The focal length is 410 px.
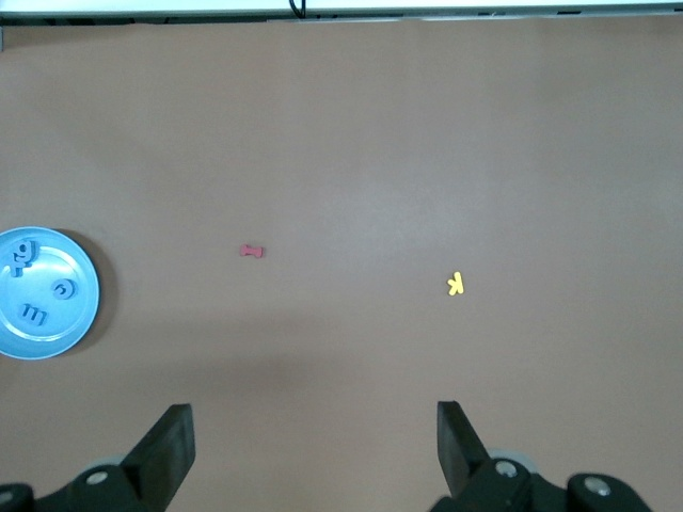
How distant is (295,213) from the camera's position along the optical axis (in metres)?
0.64

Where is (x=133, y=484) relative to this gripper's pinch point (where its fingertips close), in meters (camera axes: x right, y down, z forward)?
(-0.045, 0.001, -0.055)

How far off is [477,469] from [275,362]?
21.86 inches

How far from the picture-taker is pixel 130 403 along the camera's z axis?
2.077 feet

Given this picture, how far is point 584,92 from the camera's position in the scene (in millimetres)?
644

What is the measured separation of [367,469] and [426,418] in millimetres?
121

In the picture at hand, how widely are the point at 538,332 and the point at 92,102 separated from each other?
0.78 metres

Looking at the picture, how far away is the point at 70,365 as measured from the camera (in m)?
0.63

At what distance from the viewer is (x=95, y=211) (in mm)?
632

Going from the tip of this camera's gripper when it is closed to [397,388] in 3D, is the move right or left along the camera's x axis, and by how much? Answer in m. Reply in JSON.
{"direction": "right", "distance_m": 0.094}

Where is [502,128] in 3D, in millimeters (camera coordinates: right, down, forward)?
(247, -202, 643)

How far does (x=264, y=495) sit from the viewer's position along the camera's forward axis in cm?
63.6

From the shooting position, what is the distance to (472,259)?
641 mm

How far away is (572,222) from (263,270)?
19.25 inches

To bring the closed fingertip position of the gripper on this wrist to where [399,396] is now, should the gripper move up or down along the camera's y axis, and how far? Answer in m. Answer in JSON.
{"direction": "down", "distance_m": 0.155}

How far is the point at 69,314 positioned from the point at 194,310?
0.19m

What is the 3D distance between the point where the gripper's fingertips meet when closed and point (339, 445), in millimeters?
527

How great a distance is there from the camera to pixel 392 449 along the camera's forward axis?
63.9 cm

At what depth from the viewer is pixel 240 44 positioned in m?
0.64

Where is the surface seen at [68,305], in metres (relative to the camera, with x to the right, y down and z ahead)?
(-0.419, 0.073, 0.623)

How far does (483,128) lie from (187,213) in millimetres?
479

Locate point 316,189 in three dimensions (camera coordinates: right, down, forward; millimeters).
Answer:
(-42, -106, 638)
